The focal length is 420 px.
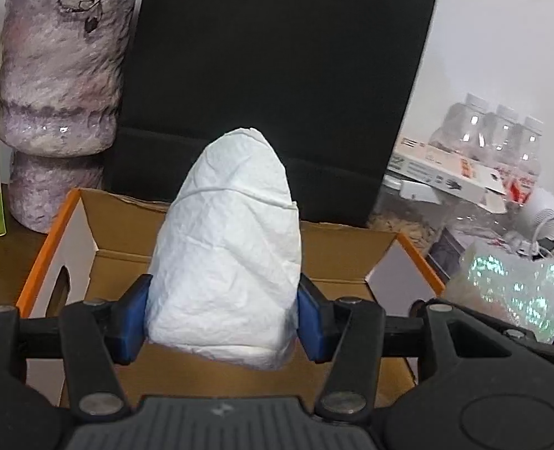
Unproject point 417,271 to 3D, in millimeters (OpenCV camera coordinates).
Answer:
(135, 46, 381)

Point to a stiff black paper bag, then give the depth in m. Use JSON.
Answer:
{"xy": [270, 78], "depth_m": 0.333}

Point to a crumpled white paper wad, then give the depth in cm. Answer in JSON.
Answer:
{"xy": [226, 256], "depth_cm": 12.1}

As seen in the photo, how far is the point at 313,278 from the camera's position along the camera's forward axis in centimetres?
43.0

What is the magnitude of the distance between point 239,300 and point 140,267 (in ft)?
0.913

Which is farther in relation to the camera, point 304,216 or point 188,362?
point 304,216

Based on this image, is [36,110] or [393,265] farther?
[393,265]

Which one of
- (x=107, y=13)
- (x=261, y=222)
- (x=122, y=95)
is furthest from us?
(x=122, y=95)

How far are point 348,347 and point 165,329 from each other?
0.182 ft

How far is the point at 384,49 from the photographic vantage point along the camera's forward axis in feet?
1.070

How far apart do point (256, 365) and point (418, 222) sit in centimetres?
37.1

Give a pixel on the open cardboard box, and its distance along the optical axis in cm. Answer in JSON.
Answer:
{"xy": [109, 233], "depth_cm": 35.8}

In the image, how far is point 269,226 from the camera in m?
0.129

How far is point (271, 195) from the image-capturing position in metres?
0.132

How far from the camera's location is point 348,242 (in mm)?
414

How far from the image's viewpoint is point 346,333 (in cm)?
9.3

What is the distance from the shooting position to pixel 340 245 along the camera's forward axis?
413 mm

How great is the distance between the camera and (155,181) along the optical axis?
1.182 ft

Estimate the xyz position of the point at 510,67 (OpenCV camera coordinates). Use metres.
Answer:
(0.329, -0.202, 0.473)

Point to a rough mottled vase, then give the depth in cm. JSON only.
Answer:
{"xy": [59, 100], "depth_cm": 29.3}

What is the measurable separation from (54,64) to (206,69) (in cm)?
12.7
